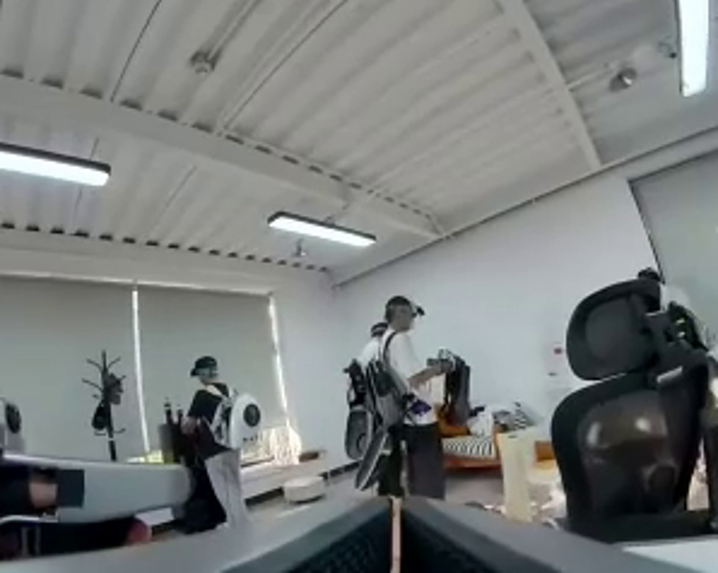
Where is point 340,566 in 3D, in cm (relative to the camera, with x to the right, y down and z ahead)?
(-0.6, 6.7, 7.3)

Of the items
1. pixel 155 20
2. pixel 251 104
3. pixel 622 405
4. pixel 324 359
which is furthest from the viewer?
pixel 324 359

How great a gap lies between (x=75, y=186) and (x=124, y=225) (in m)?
0.75

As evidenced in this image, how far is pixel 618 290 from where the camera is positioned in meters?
0.64

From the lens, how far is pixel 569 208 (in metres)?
3.34

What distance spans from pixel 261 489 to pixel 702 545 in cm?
411.2

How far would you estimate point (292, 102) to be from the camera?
2.26m

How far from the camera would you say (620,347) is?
61.2 cm

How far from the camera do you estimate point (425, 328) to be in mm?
4405

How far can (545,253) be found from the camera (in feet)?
11.38

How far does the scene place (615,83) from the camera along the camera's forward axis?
1.74m

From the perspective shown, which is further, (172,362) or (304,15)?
(172,362)

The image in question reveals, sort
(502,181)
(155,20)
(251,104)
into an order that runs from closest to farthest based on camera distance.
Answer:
1. (155,20)
2. (251,104)
3. (502,181)

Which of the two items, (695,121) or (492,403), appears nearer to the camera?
(695,121)

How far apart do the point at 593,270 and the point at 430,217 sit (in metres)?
1.89

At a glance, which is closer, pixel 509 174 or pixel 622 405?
pixel 622 405

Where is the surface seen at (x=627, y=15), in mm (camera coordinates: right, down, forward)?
(1541, -1697, 1594)

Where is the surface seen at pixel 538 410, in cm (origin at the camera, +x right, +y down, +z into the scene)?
(180.0, 124.2, 324.8)

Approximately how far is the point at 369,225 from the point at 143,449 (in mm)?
3439

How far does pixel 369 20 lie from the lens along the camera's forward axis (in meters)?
1.75

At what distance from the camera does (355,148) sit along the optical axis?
2.82 m

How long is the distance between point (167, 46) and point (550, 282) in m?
3.64

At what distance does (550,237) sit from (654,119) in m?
1.52
